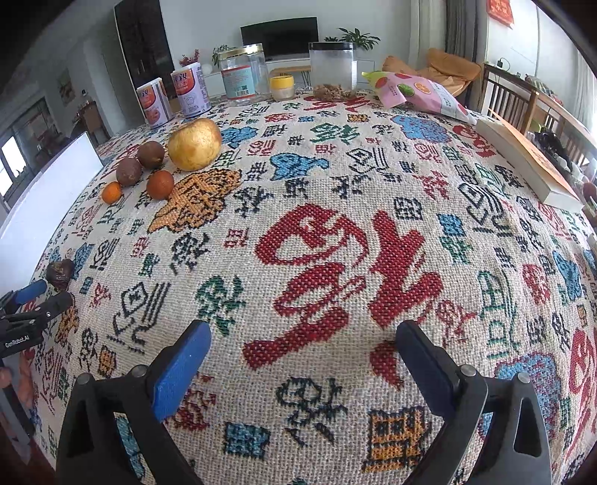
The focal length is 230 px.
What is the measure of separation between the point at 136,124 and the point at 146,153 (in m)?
4.233

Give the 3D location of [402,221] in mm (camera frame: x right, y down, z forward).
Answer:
(73, -26, 156)

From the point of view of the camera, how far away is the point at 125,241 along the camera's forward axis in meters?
0.174

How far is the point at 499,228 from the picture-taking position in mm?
144

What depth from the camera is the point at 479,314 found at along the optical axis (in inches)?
4.24

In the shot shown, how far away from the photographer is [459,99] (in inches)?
53.71

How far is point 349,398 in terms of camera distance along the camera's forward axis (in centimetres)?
9.4

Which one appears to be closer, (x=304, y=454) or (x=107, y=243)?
(x=304, y=454)

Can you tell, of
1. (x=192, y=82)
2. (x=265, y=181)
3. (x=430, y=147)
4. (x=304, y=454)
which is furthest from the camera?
(x=192, y=82)

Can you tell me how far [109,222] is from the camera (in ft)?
0.657

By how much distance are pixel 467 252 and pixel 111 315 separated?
0.270 m

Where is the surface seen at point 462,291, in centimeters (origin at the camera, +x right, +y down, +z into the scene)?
(10.1, 2.2, 11.8)

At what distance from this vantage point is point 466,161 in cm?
19.7

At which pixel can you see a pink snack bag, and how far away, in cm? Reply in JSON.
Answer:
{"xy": [417, 93], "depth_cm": 26.8}

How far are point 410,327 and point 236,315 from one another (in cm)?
9.3

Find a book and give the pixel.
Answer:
(529, 164)

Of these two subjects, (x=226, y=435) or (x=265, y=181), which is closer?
(x=226, y=435)

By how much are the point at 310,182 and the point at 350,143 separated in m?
0.097

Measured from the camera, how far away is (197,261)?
0.495 ft
